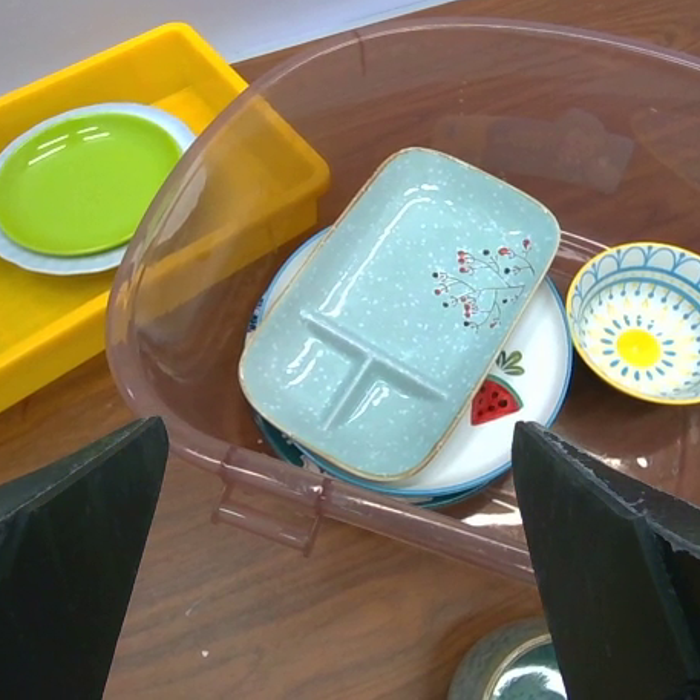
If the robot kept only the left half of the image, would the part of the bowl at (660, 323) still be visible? No
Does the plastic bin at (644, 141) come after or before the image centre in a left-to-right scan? After
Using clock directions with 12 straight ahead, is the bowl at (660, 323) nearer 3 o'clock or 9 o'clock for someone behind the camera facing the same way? 3 o'clock
